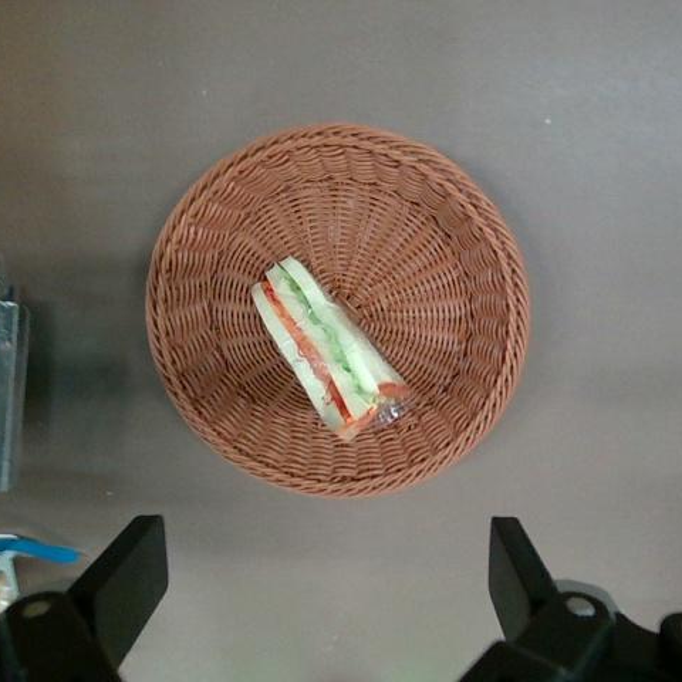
[request] Which way is the basket located at (384,219) from the fingertips, left or right, and how far in centimeters?
[reply] 2.2cm to the right
[request] Robot self-check: advance 60cm in gripper direction; still short of the basket located at (384,219)? (yes/no)
[reply] No
[request] To aim straight at the basket located at (384,219), how far up or down in the end effector's frame should the gripper travel in centimeters?
[reply] 10.7cm up
